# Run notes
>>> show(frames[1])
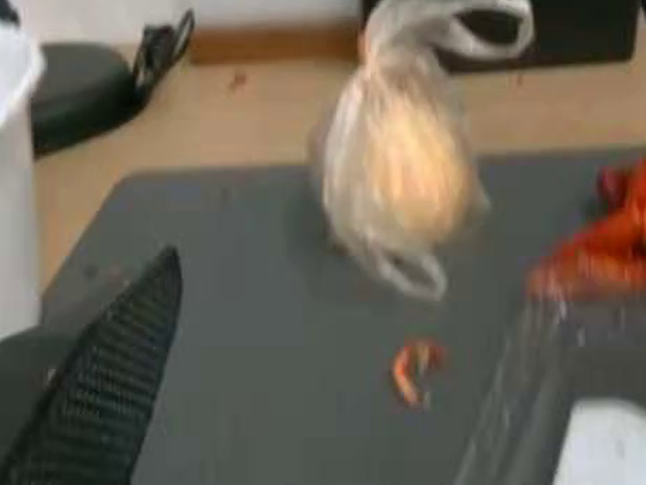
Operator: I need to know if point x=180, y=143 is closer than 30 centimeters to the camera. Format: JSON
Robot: {"estimate": false}
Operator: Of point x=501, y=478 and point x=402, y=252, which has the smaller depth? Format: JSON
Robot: {"estimate": "point x=501, y=478"}
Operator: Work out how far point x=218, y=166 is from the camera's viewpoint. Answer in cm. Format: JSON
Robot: {"estimate_cm": 45.5}
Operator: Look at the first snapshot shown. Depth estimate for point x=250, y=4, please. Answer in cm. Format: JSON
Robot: {"estimate_cm": 62.4}
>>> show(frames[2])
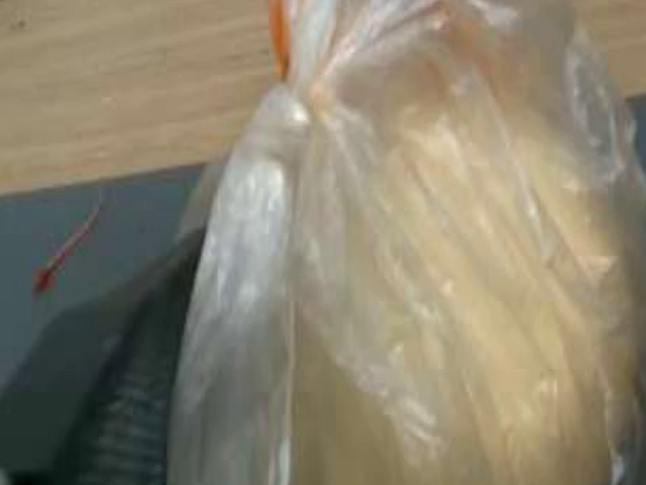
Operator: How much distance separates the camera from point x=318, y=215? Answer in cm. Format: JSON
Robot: {"estimate_cm": 9.3}
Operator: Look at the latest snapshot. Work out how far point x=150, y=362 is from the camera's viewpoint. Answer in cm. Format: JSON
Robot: {"estimate_cm": 10.7}
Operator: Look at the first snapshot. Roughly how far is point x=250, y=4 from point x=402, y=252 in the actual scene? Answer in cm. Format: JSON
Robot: {"estimate_cm": 36.0}
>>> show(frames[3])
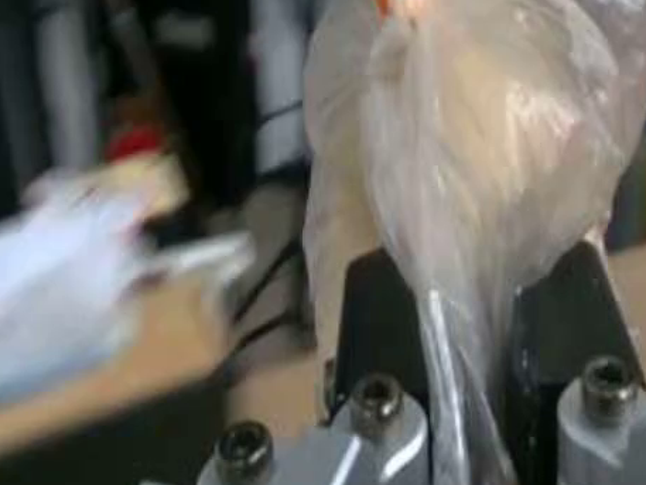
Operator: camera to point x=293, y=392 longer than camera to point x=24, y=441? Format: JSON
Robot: {"estimate": true}
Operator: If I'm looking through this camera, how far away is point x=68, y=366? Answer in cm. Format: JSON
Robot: {"estimate_cm": 43.9}
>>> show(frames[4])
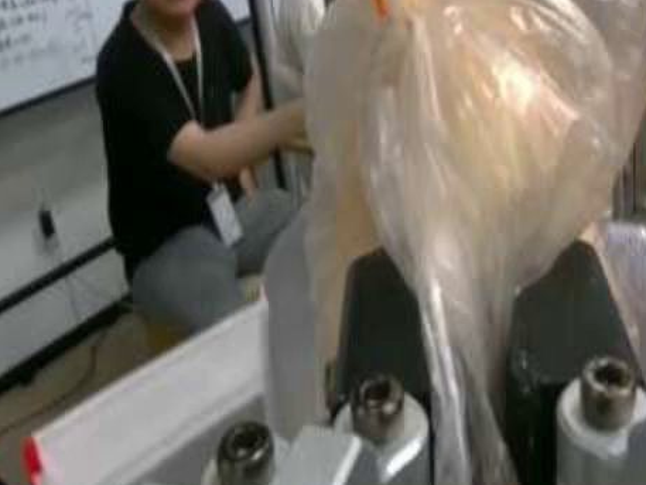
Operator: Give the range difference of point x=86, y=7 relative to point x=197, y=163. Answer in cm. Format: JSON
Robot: {"estimate_cm": 86.6}
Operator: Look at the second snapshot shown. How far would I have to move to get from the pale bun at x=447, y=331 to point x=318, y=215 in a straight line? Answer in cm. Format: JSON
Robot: {"estimate_cm": 2.2}
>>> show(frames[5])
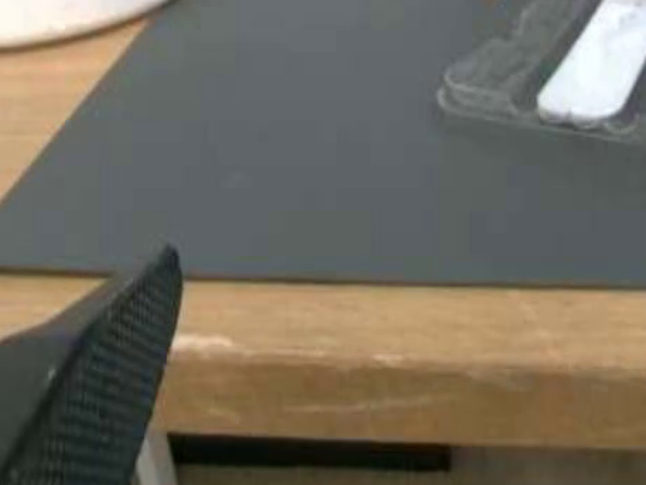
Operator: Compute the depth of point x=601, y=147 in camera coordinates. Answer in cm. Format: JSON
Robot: {"estimate_cm": 23.9}
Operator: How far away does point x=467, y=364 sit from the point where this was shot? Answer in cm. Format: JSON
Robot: {"estimate_cm": 17.6}
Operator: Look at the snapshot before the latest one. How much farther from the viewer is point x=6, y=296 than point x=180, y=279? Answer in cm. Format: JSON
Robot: {"estimate_cm": 82.5}
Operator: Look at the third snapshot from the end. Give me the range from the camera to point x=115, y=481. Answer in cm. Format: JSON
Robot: {"estimate_cm": 41.6}
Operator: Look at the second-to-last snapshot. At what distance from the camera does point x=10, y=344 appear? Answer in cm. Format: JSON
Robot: {"estimate_cm": 266.1}
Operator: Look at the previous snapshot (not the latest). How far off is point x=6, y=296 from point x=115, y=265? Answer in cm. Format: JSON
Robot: {"estimate_cm": 41.0}
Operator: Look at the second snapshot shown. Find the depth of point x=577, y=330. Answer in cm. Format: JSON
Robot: {"estimate_cm": 10.4}
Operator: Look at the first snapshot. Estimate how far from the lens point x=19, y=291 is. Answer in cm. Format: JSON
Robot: {"estimate_cm": 30.1}
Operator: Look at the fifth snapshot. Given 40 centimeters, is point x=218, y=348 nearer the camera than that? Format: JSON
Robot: {"estimate": true}
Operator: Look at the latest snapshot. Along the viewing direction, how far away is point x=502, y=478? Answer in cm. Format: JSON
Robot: {"estimate_cm": 113.2}
